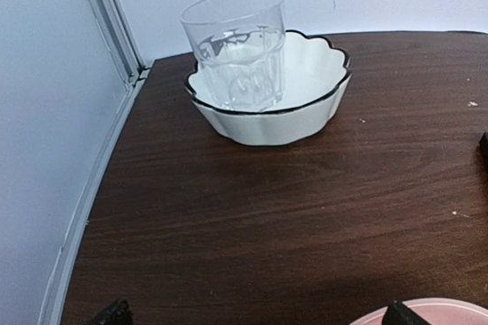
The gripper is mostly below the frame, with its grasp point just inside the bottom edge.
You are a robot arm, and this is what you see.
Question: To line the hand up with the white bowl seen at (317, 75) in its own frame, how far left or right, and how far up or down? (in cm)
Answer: right: 5.6, up: 5.3

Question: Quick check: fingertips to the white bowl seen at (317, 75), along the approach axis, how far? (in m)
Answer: 0.225

